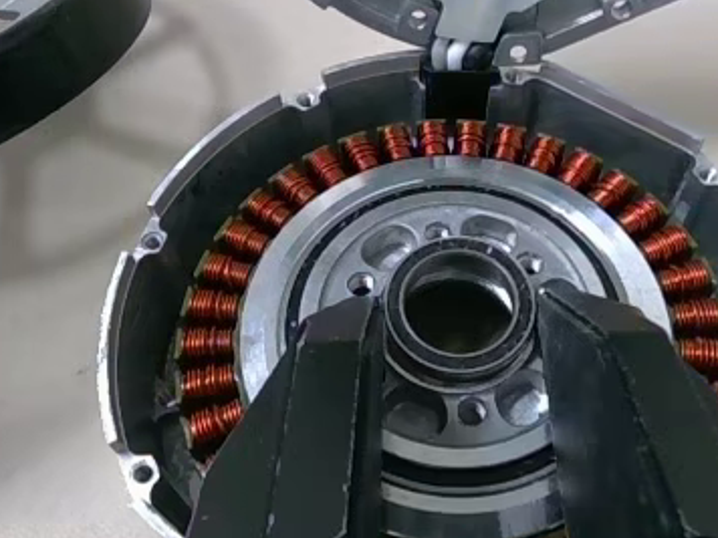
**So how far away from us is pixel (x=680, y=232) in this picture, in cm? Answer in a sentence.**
The z-distance from the camera to pixel (x=680, y=232) is 11.7 cm.

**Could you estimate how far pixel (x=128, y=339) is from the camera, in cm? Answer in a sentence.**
The distance from the camera to pixel (x=128, y=339) is 10.9 cm.

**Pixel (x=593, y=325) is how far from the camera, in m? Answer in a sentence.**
Measured from the camera, pixel (x=593, y=325) is 0.086 m away.

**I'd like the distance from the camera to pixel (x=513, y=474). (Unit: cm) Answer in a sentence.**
Pixel (x=513, y=474) lies at roughly 9.7 cm from the camera.

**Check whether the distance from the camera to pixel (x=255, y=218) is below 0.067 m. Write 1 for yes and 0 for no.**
0

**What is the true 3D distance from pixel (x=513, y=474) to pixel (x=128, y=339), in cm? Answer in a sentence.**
Pixel (x=513, y=474) and pixel (x=128, y=339) sit about 5.4 cm from each other.

